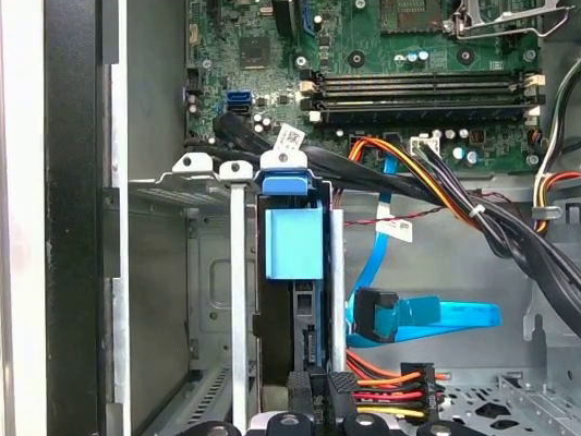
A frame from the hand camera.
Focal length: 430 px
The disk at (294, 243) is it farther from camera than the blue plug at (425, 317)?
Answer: No.
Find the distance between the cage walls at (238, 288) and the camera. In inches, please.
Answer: 6.6 in.
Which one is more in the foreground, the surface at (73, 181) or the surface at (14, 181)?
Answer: The surface at (73, 181).
